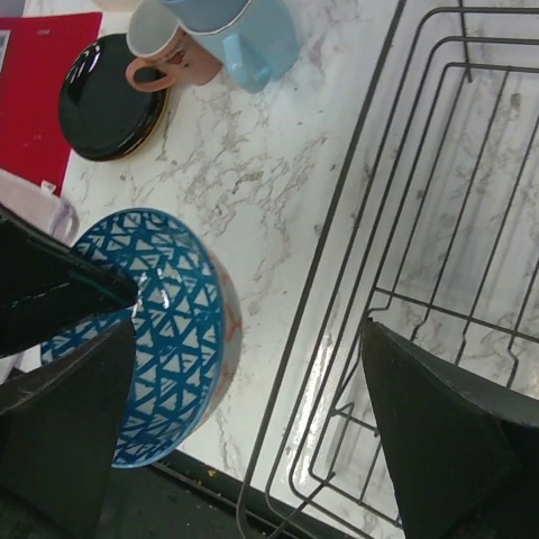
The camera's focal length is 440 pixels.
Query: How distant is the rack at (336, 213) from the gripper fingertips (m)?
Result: 0.28 m
